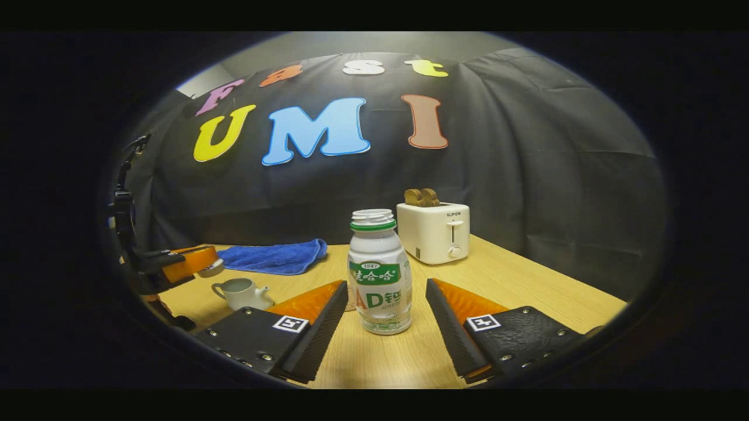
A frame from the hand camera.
To fit around the white bottle at pixel (378, 258), the fingers should spread 5.7 centimeters.
From where the picture was taken, the white bottle at pixel (378, 258) is about 16.2 centimeters away.
